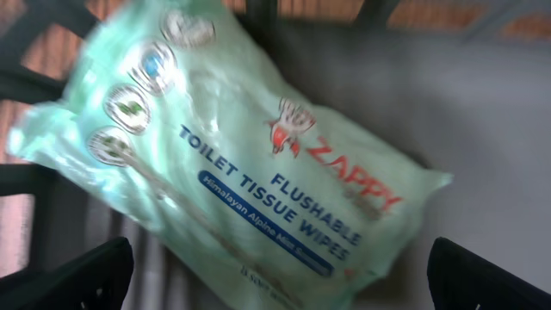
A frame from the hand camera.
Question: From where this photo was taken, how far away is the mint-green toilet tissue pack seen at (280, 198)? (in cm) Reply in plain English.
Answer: Looking through the camera, the mint-green toilet tissue pack is about 8 cm away.

